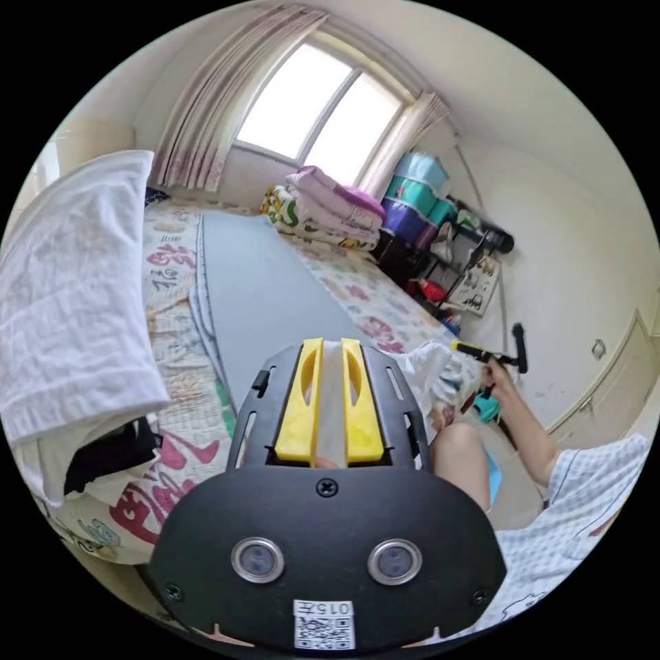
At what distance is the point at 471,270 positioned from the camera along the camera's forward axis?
1779 mm

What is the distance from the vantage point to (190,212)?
94.3 cm

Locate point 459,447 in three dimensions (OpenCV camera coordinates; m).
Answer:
(0.376, 0.326, 0.437)

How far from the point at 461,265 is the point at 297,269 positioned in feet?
6.640

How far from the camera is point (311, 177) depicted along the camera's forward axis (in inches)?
40.83

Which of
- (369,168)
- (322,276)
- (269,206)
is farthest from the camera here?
(369,168)

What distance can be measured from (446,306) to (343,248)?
4.345 ft

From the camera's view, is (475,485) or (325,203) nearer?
(475,485)

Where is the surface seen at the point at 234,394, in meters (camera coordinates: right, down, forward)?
(-0.175, 0.104, 0.316)

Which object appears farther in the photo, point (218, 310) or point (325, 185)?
point (325, 185)

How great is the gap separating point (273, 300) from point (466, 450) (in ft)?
2.445

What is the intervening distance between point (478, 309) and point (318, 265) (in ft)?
6.553

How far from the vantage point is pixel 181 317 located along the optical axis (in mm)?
397

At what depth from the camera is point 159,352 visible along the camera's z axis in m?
0.305

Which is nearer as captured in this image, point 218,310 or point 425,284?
point 218,310

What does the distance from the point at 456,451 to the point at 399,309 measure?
2.717ft

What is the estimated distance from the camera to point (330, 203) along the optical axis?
1.205 metres

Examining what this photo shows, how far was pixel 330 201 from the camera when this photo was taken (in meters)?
1.193

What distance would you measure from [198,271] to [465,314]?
2560 mm

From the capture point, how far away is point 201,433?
9.82 inches

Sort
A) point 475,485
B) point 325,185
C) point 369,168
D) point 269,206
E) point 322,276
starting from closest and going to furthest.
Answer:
point 475,485, point 322,276, point 325,185, point 269,206, point 369,168

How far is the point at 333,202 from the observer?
1.206 metres

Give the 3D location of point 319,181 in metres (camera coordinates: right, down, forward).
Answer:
(-0.083, -1.058, 1.067)
